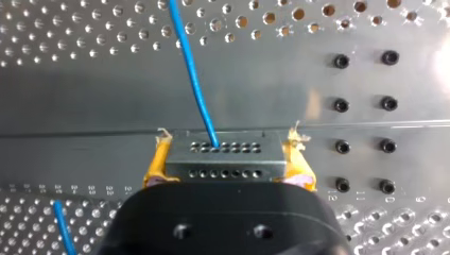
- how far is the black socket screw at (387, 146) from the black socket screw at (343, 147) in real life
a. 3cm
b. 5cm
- a
